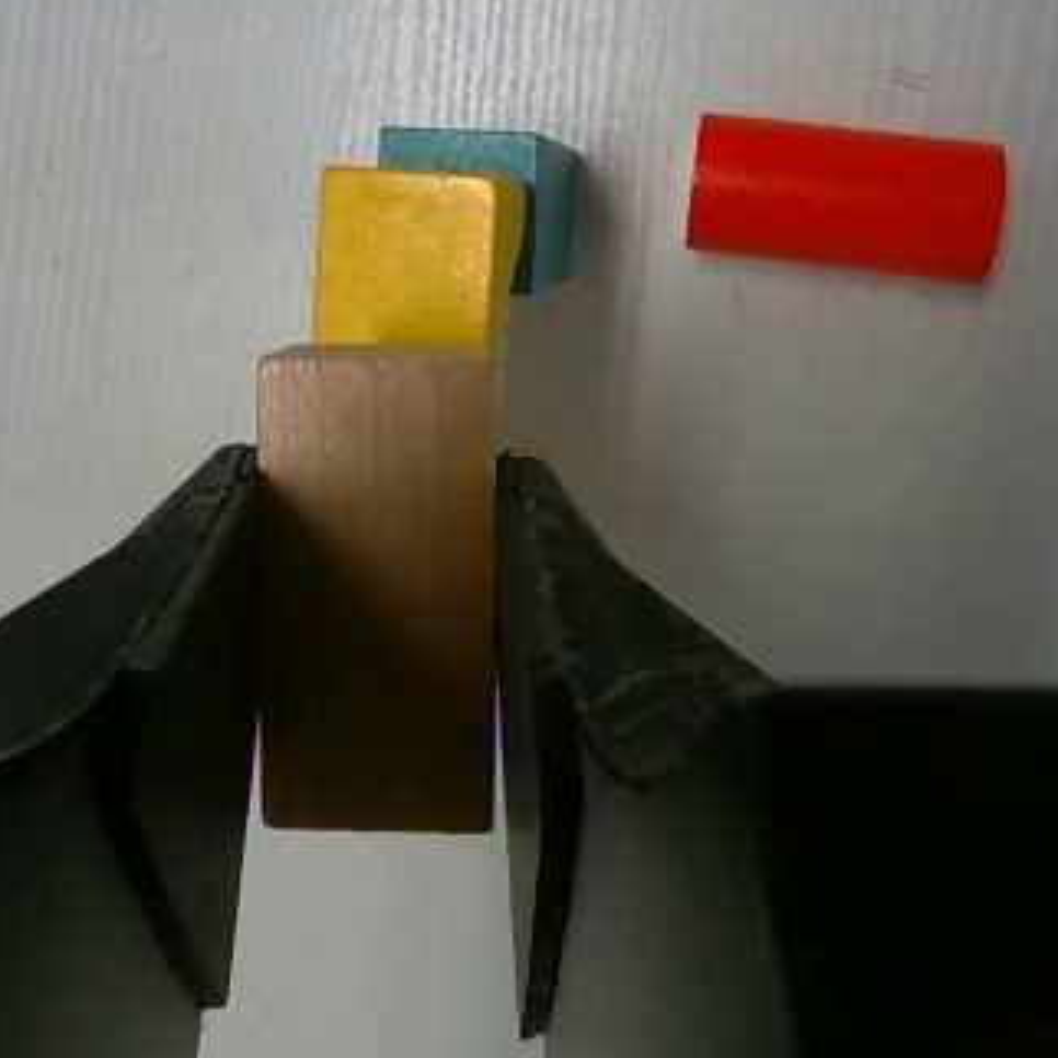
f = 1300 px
**What's the distance from my viewpoint to the yellow block located at [415, 248], in inches? Answer in a sentence.**
From the lens, the yellow block located at [415, 248] is about 6.8 in away.

**From the image, estimate how long the red cylinder located at [780, 188] really is. Give it in inches. Answer in a sentence.**
The longest visible dimension of the red cylinder located at [780, 188] is 2.0 in.

**Could you tell me the width of the red cylinder located at [780, 188], in inches? Answer in a sentence.**
The estimated width of the red cylinder located at [780, 188] is 0.9 in.

**The red cylinder located at [780, 188] is how far from the camera, in inches? Answer in a sentence.**
The photo places the red cylinder located at [780, 188] at a depth of 8.5 in.

**Where along the depth axis is the teal cube located at [547, 165], counting from the camera, in inches? Answer in a sentence.**
Seen from the camera, the teal cube located at [547, 165] lies at a depth of 8.1 in.

